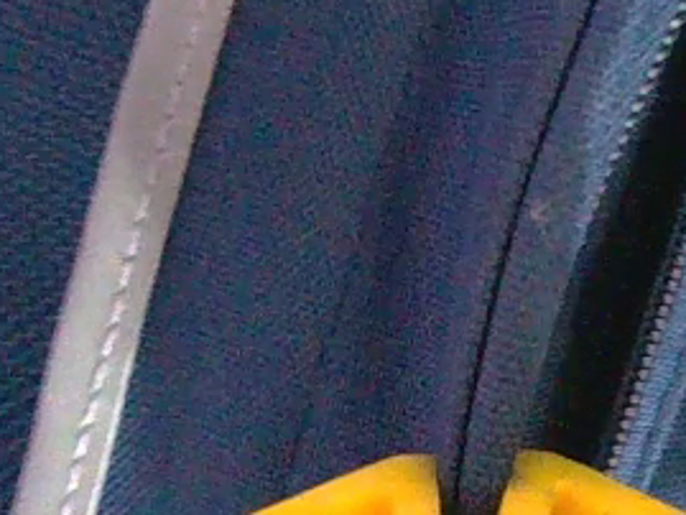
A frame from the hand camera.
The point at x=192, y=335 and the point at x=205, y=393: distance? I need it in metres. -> 0.008 m
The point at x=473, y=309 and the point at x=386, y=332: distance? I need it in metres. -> 0.025 m
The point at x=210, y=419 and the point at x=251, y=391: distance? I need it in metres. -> 0.007 m
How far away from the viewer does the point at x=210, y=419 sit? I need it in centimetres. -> 13.3 cm
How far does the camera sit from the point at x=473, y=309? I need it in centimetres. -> 8.8 cm
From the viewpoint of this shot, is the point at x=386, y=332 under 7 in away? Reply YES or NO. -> YES
